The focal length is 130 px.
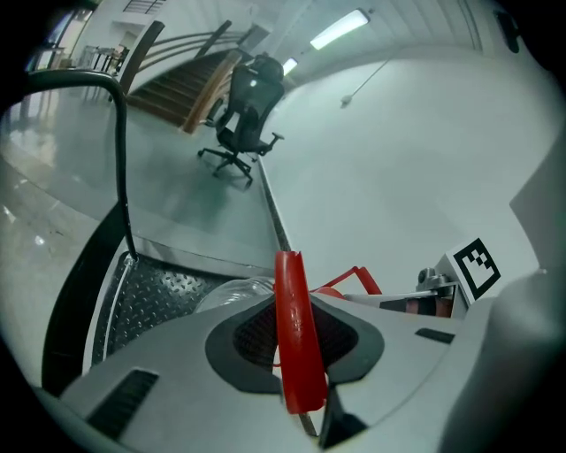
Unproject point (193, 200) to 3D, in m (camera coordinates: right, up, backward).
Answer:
(-0.609, 0.170, -0.753)

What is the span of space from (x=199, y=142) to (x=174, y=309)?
188.9 cm

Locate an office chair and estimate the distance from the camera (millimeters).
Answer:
(246, 115), 876 millimeters

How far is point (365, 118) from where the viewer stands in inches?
29.60

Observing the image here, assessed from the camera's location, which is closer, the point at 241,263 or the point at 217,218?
the point at 241,263

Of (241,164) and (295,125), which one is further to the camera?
(295,125)

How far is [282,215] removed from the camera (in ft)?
3.768

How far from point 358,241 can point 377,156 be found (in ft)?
1.653

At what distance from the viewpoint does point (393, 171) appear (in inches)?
21.19

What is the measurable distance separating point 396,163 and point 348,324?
79.6cm

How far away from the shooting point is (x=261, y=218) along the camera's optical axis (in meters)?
1.124

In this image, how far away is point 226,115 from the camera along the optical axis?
908mm

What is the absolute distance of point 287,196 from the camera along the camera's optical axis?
1.187m

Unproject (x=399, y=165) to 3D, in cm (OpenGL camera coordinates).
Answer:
(56.1, 31.1, -52.1)

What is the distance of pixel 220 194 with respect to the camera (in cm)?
99.2

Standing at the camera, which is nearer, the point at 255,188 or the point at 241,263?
the point at 241,263

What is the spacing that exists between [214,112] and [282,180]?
2.594 m

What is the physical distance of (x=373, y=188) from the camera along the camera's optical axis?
23.93 inches
